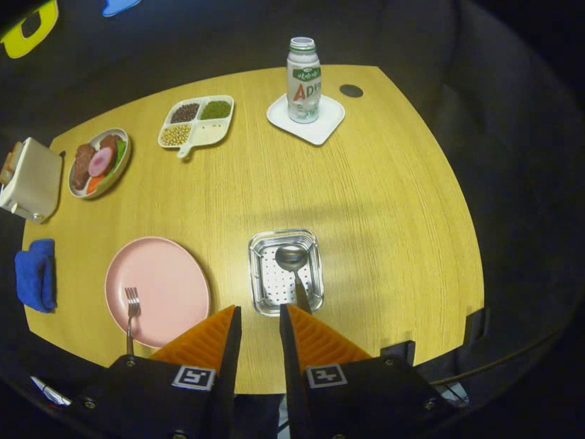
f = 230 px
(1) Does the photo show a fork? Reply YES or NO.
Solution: YES
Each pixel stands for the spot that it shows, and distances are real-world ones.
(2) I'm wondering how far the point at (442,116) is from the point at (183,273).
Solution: roughly 82.3 cm
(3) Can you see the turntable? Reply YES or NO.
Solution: NO
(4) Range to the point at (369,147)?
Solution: roughly 39.1 cm
